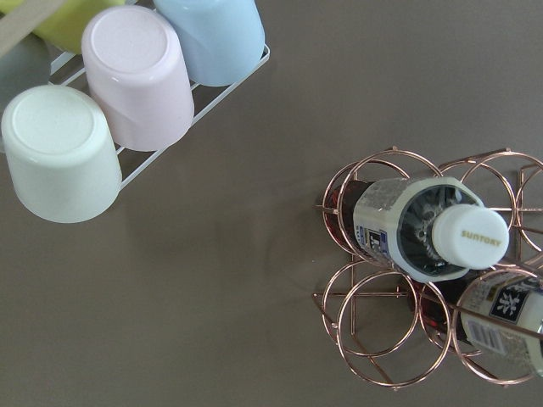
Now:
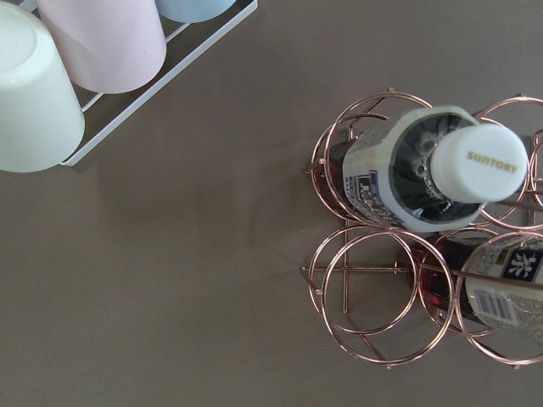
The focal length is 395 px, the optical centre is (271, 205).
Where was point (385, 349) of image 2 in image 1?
[390, 369]
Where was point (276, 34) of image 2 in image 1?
[286, 83]
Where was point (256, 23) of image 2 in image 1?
[269, 74]
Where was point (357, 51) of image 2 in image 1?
[360, 97]
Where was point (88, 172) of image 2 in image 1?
[118, 211]
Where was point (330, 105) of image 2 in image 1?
[336, 147]
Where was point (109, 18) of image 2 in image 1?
[154, 98]
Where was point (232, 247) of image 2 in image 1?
[249, 276]
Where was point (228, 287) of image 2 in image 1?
[247, 313]
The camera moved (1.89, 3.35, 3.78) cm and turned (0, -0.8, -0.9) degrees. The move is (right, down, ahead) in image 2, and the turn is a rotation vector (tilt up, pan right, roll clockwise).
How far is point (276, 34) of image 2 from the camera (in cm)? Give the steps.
Same point in image 1: (286, 83)
Lens distortion: small
Corrected for the turn = (286, 83) rotated by (0, 0.8, 0.9) degrees = (293, 83)
Parallax in y = 83 − 34 = 49 px
Pixels from centre = 83 − 205 = -122 px
Depth = (focal length × move down − pixels from centre × move ahead) ÷ parallax = (395 × 3.35 − (-122) × 3.78) ÷ 49 = (1323.25 − (-461.16)) ÷ 49 = 1784.41 ÷ 49 = 36.4 cm
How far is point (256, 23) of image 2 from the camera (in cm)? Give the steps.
Same point in image 1: (269, 74)
Lens distortion: small
Corrected for the turn = (269, 74) rotated by (0, 0.8, 0.9) degrees = (277, 74)
Parallax in y = 74 − 23 = 51 px
Pixels from centre = 74 − 205 = -131 px
Depth = (focal length × move down − pixels from centre × move ahead) ÷ parallax = (395 × 3.35 − (-131) × 3.78) ÷ 51 = (1323.25 − (-495.18)) ÷ 51 = 1818.43 ÷ 51 = 35.7 cm
